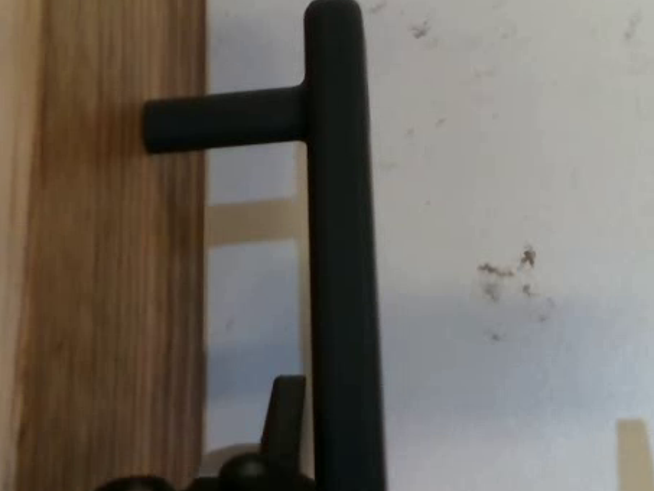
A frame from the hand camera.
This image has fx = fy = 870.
nearest pick (the spot at pixel (485, 187), the handle located at (341, 249)): handle located at (341, 249)
nearest pick (the spot at pixel (367, 410), the spot at pixel (581, 360)): spot at pixel (367, 410)
nearest pick (the spot at pixel (264, 488), the spot at pixel (484, 78)): spot at pixel (264, 488)
nearest pick (the spot at pixel (169, 155), the spot at pixel (513, 107)): spot at pixel (169, 155)
